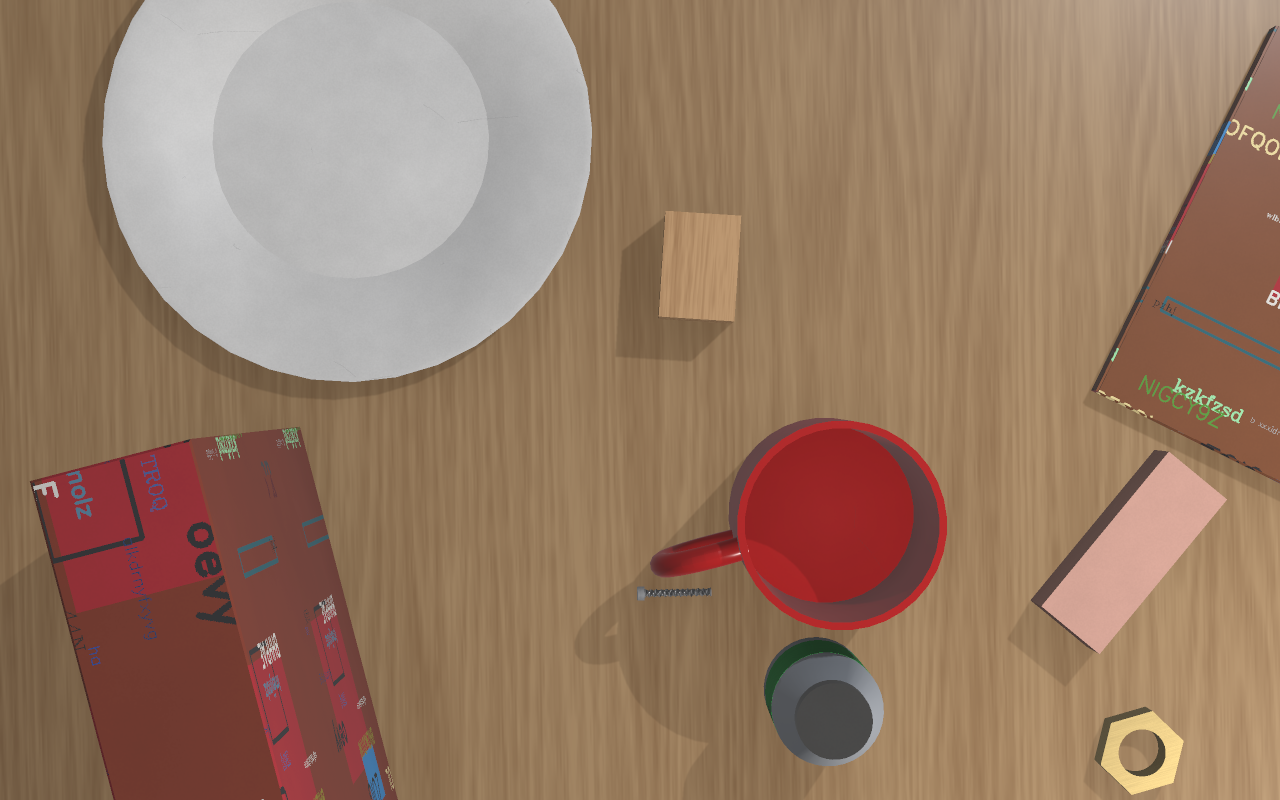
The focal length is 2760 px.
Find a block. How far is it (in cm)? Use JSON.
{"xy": [699, 267], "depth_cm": 115.6}
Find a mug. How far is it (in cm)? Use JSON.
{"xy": [828, 524], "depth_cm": 119.3}
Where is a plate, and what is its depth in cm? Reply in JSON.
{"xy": [347, 172], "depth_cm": 119.3}
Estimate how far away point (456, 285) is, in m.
1.186
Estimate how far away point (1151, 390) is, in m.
1.183
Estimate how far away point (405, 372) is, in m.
1.178
